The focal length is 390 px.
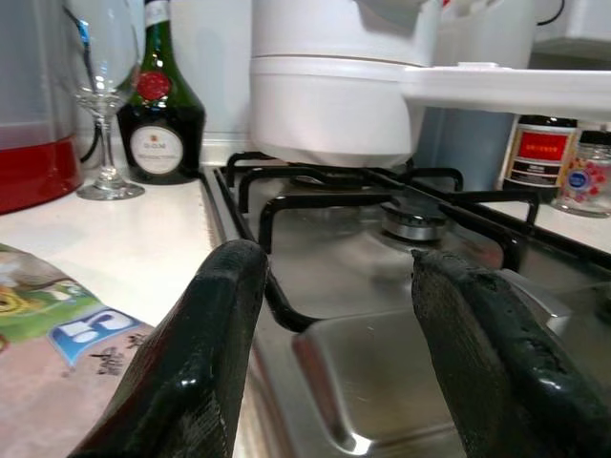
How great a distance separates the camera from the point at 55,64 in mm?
372

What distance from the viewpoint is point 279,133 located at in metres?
0.381

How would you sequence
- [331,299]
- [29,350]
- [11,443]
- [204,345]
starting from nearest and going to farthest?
1. [204,345]
2. [11,443]
3. [29,350]
4. [331,299]

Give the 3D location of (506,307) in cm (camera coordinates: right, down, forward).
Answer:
(3.6, 1.5, 6.7)

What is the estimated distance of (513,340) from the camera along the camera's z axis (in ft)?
0.201

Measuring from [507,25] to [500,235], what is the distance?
36.1cm

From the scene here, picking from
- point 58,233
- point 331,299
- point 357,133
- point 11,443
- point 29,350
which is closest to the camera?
point 11,443

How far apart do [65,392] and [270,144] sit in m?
0.314

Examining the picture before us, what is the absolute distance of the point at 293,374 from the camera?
0.141m

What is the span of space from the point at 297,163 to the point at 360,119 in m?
0.079

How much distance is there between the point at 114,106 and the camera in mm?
398

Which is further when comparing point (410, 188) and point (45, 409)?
point (410, 188)

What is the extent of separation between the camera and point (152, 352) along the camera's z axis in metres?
0.061

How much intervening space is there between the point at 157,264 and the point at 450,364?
218mm

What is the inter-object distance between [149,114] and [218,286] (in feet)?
1.363

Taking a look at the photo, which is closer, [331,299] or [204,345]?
[204,345]

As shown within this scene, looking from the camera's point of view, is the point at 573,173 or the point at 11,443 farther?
the point at 573,173

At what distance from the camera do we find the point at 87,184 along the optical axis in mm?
432

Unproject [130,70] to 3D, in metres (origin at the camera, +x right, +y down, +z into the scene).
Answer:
(-0.188, -0.164, 0.412)

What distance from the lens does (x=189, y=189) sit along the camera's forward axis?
18.00 inches

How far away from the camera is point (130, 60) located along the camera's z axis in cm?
41.5

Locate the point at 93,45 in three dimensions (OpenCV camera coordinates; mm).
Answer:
(-221, -185, 399)

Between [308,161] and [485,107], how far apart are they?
16.4cm
